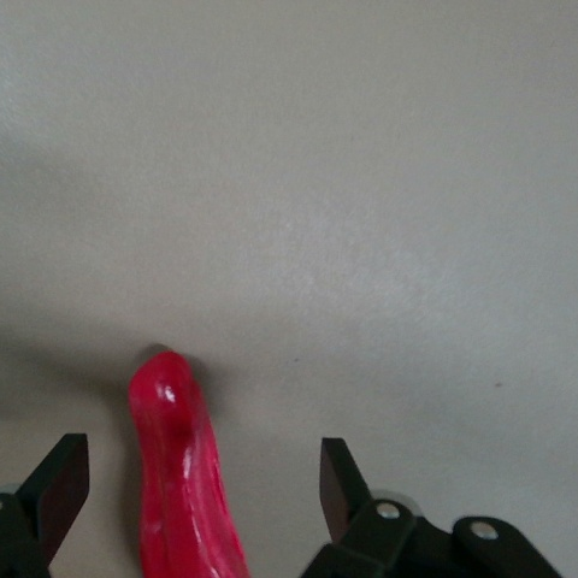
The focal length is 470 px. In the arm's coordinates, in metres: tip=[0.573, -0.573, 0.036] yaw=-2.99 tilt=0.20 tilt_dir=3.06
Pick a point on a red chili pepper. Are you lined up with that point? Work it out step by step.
Red chili pepper: at (176, 483)
Spot straight below the gripper: (199, 453)
Offset right in the picture ≈ -0.010 m
Offset up in the picture ≈ -0.010 m
Picture right, in the arm's axes = (cos(yaw), sin(yaw)) = (cos(-2.99), sin(-2.99)) = (-0.989, -0.151)
Picture up, in the arm's axes = (-sin(yaw), cos(yaw)) = (0.151, -0.989)
Move = offset right × picture right + offset up × picture up = -0.010 × (-0.989, -0.151) + (-0.010) × (0.151, -0.989) = (0.008, 0.011) m
Target = tip + move = (0.573, -0.573) + (0.008, 0.011) = (0.581, -0.562) m
Length of the move = √(0.008² + 0.011²) = 0.014 m
Lined up (within 0.02 m)? 0.014 < 0.02, so yes
